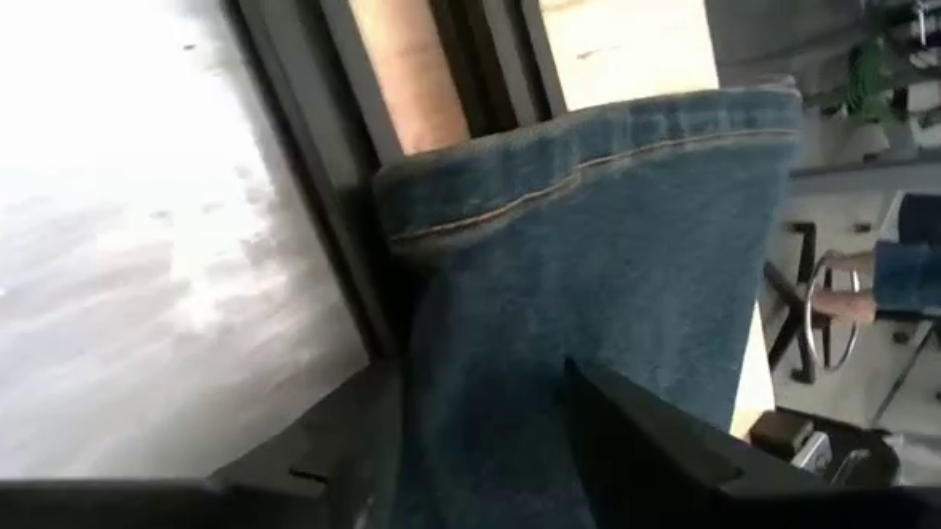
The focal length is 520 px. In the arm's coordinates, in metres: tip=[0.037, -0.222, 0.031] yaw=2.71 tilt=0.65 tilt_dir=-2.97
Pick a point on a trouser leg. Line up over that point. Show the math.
Trouser leg: pixel (478, 384)
Where the gripper would land: (481, 377)
Offset right in the image ≈ -0.002 m
Offset up in the image ≈ -0.001 m
Image right, in the arm's axes = (cos(yaw), sin(yaw)) = (cos(2.71), sin(2.71)) = (-0.908, 0.418)
Image up, in the arm's axes = (-sin(yaw), cos(yaw)) = (-0.418, -0.908)
Move = offset right · image right + offset up · image up = -0.002 · (-0.908, 0.418) + (-0.001) · (-0.418, -0.908) = (0.002, 0.000) m
New position = tip + move = (0.037, -0.222) + (0.002, 0.000) = (0.039, -0.222) m
Distance to move = √(0.002² + 0.000²) = 0.002 m
Lined up before moving (within 0.02 m)? 0.002 < 0.02, so yes
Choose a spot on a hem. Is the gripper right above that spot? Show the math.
Hem: pixel (590, 146)
Where the gripper would land: (481, 377)
Offset right in the image ≈ 0.017 m
Offset up in the image ≈ 0.049 m
Image right, in the arm's axes = (cos(yaw), sin(yaw)) = (cos(2.71), sin(2.71)) = (-0.908, 0.418)
Image up, in the arm's axes = (-sin(yaw), cos(yaw)) = (-0.418, -0.908)
Move = offset right · image right + offset up · image up = 0.017 · (-0.908, 0.418) + 0.049 · (-0.418, -0.908) = (-0.036, -0.037) m
New position = tip + move = (0.037, -0.222) + (-0.036, -0.037) = (0.001, -0.259) m
Distance to move = √((-0.036)² + (-0.037)²) = 0.052 m
Lined up (within 0.02 m)? 0.052 ≥ 0.02, so no
